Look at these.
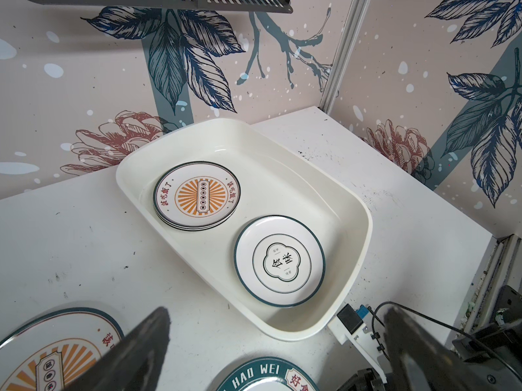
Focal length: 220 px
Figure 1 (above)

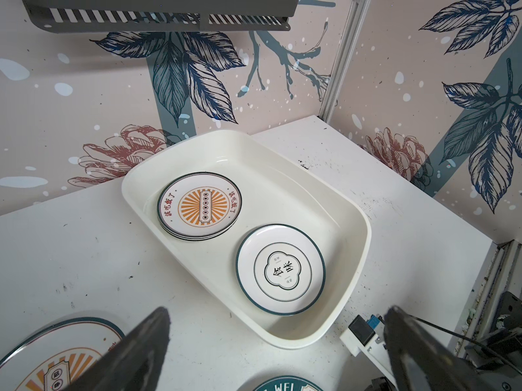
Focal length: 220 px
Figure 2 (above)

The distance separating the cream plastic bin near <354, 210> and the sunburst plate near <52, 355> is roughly 54.7 cm.
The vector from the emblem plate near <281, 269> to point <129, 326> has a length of 27.0 cm.
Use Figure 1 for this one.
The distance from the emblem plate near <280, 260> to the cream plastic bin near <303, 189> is 18.2 cm.
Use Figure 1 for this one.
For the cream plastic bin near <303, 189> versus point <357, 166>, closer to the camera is the cream plastic bin near <303, 189>.
